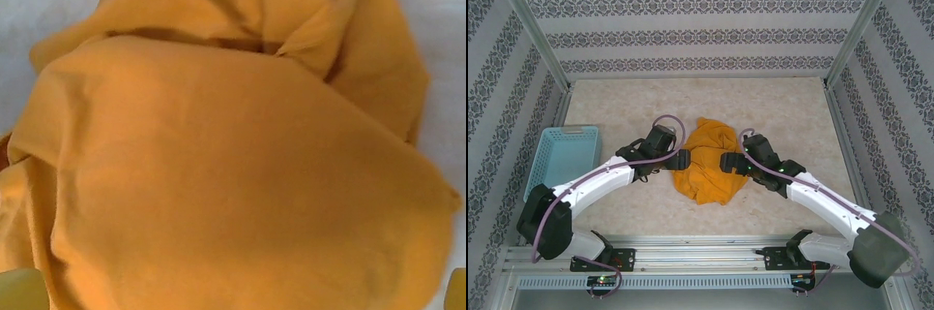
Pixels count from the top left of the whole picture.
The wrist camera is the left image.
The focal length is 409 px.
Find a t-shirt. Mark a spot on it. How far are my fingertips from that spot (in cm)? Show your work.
Where the fingertips would meet: pixel (247, 289), depth ≈ 9.3 cm
T-shirt: pixel (224, 194), depth ≈ 16.5 cm
Forward = object depth - fingertip depth = 16.5 - 9.3 = 7.2 cm
Right of the fingertips ≈ -0.9 cm
Down from the fingertips ≈ -1.2 cm
Straight-line distance = sqrt(forward^2 + right^2 + down^2) = sqrt(7.2^2 + (-0.9)^2 + (-1.2)^2) = 7.4 cm
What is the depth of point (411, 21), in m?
0.221
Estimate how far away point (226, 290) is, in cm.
15.3
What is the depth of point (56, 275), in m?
0.175
